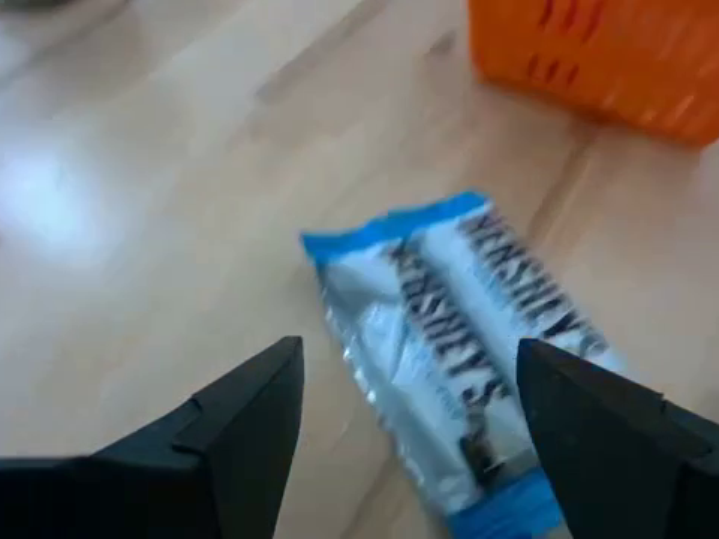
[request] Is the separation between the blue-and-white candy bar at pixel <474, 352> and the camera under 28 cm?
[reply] Yep.
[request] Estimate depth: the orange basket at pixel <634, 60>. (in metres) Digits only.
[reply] 0.144
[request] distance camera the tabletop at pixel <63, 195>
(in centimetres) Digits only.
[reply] 16.5
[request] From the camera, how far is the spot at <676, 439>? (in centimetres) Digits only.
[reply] 6.2
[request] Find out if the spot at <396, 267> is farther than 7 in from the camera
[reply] Nope.
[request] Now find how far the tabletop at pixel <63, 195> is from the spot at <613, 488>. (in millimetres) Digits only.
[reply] 177
